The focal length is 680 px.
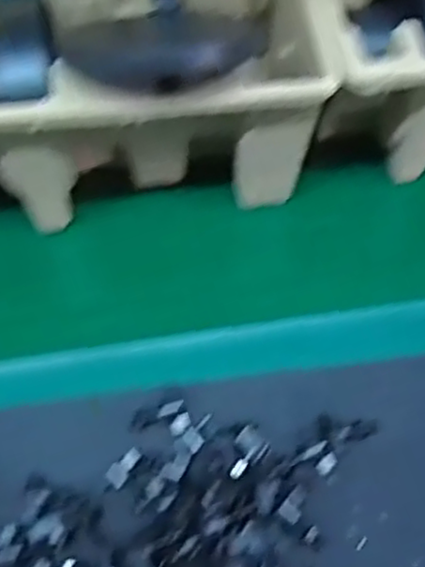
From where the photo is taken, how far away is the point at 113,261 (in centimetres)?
45.8

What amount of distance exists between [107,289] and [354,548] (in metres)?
0.23

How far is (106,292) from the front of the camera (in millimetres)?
466

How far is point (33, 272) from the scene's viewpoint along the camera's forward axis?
1.518 ft

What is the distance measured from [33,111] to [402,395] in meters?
0.24

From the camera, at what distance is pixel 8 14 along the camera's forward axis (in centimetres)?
37.3

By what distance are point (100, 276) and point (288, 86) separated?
181 millimetres

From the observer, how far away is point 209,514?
0.32 metres

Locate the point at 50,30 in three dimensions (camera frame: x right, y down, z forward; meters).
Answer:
(-0.089, -0.137, 0.403)

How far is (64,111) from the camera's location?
340mm

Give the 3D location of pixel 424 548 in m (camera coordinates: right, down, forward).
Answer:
(0.110, 0.138, 0.333)

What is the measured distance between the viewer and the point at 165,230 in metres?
0.47

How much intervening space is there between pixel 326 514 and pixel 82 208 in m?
0.24

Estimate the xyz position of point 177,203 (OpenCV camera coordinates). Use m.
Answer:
(-0.022, -0.050, 0.464)

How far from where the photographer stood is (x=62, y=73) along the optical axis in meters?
0.35

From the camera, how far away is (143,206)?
457mm

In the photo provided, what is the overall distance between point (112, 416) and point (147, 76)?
0.629 feet

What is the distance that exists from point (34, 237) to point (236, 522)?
0.23 metres
